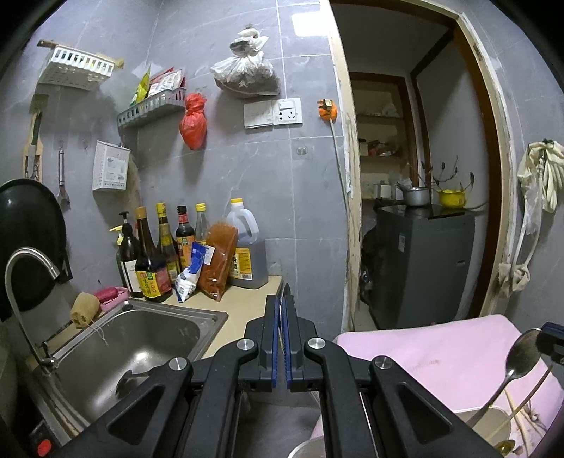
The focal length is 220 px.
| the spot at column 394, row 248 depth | 1126 mm |
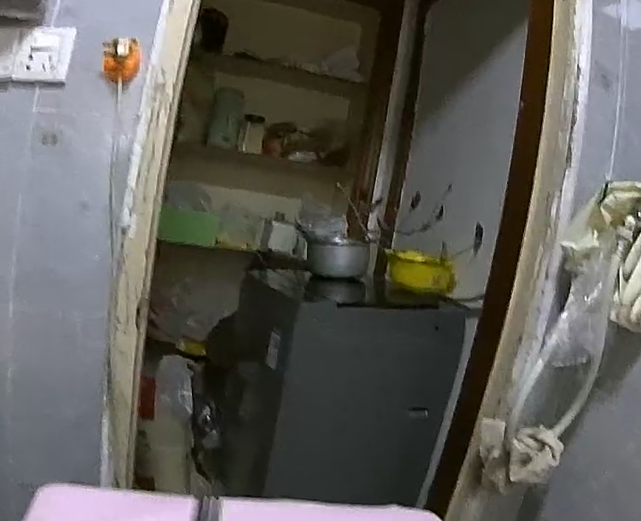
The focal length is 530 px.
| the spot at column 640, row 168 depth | 873 mm |
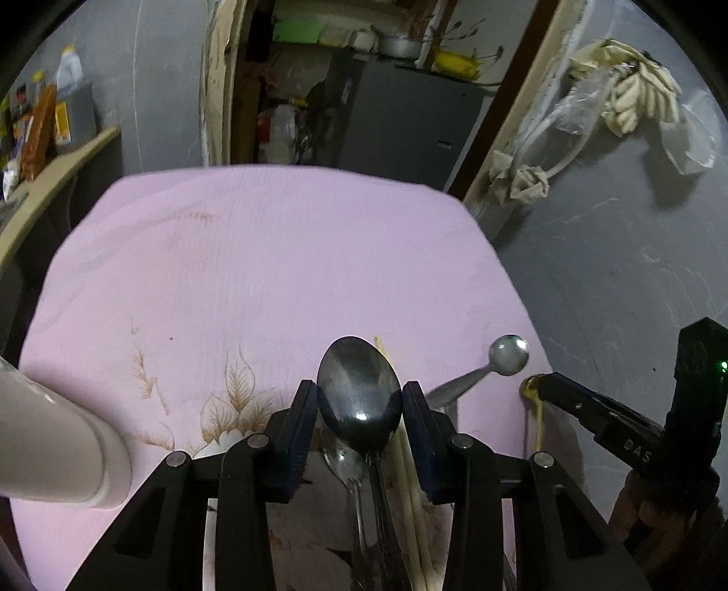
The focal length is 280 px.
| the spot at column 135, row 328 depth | 138 mm |
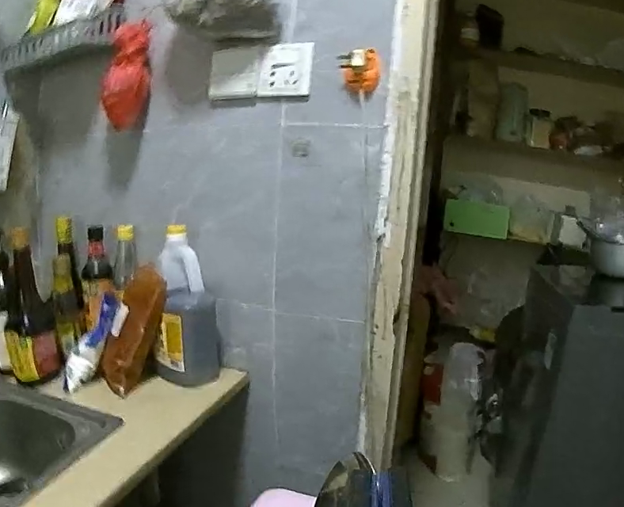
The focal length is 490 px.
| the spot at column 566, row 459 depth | 1003 mm |
